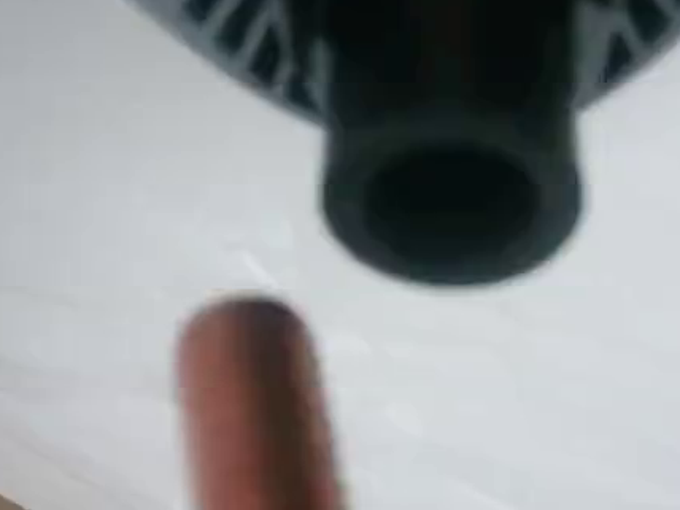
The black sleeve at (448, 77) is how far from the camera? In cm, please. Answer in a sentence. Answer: The z-distance from the camera to the black sleeve at (448, 77) is 7.4 centimeters.
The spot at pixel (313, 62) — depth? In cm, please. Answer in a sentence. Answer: In camera coordinates, the spot at pixel (313, 62) has a depth of 9.0 centimeters.
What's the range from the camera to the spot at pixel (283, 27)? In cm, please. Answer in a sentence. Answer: From the lens, the spot at pixel (283, 27) is about 8.1 centimeters away.
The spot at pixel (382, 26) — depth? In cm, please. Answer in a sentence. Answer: The spot at pixel (382, 26) sits 8.1 centimeters from the camera.
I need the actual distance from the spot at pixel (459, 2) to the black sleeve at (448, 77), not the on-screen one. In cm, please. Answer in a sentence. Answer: The 3D distance between the spot at pixel (459, 2) and the black sleeve at (448, 77) comes to 1.0 centimeters.
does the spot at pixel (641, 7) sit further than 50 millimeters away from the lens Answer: Yes.
